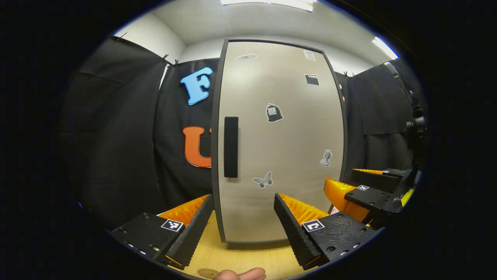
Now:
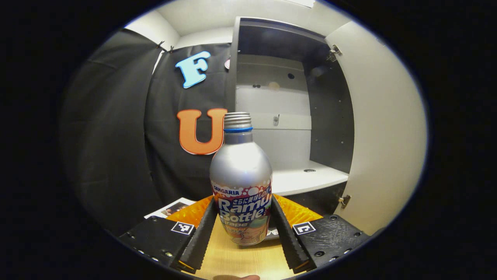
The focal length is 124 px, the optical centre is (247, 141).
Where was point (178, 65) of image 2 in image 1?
[182, 81]
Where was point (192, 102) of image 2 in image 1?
[196, 119]
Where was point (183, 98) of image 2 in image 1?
[188, 115]
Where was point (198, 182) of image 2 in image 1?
[203, 191]
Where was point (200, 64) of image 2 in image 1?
[203, 81]
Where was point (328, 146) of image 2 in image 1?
hidden
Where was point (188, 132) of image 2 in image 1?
[192, 147]
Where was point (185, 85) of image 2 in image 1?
[190, 102]
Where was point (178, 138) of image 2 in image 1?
[184, 152]
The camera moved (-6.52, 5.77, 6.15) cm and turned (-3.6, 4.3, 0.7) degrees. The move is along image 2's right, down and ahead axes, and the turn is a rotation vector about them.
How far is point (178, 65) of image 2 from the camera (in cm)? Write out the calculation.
In image 1: (182, 81)
Lens distortion: too large to triangulate
Depth ≈ 63.4 cm
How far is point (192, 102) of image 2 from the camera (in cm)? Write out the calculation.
In image 1: (196, 119)
Lens distortion: too large to triangulate
Depth ≈ 64.4 cm
